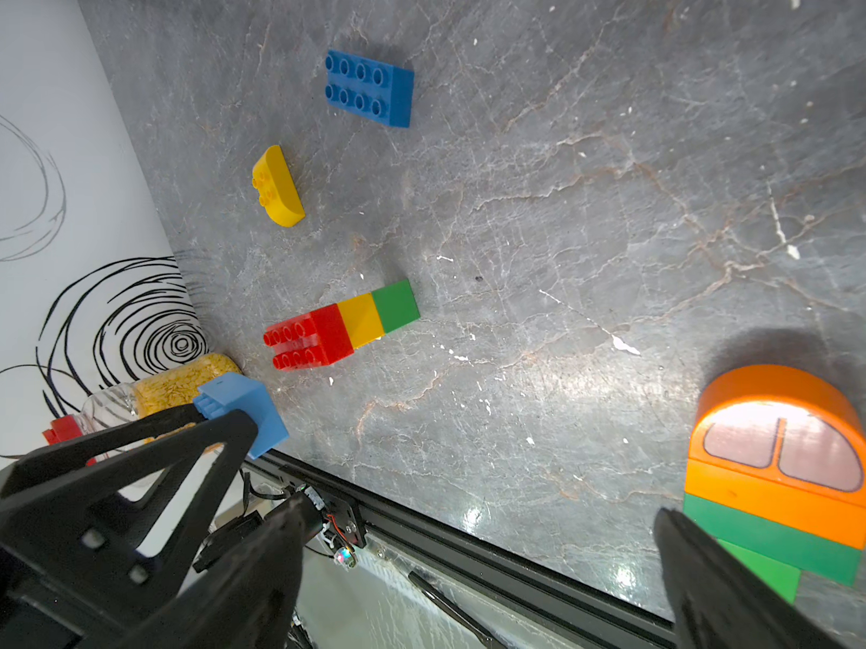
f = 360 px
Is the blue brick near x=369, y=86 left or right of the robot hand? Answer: The answer is left.
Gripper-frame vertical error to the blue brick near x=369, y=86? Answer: You'd move 4.4 inches up.
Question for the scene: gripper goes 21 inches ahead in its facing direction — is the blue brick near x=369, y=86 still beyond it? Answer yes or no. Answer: No.
